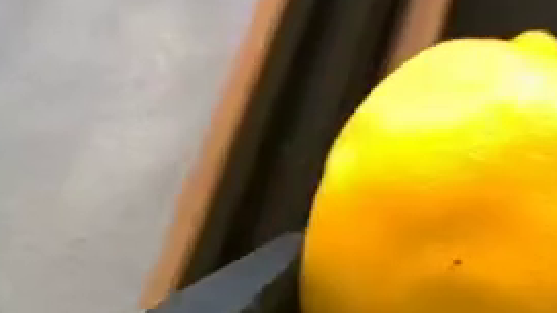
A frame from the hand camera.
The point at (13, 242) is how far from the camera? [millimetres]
1184 mm

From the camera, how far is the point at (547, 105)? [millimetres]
86 mm

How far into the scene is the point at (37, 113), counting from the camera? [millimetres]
1256 mm

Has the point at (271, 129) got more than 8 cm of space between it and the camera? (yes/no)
yes

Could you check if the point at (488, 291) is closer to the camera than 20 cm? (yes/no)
yes

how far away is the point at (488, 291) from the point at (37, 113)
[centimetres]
125.2 cm

